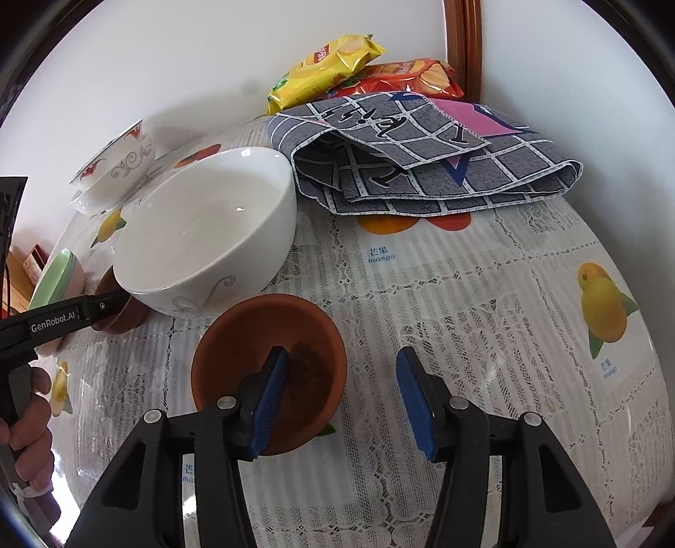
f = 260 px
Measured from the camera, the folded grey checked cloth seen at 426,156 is 17.1 centimetres away.
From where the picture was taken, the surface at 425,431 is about 6.9 centimetres away.
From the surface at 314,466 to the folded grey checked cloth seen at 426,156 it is 20.9 centimetres.
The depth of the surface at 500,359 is 11.3 centimetres.
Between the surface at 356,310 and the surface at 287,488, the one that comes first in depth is the surface at 287,488.
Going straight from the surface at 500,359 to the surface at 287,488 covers 12.3 centimetres.
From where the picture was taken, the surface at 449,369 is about 11.5 centimetres away.
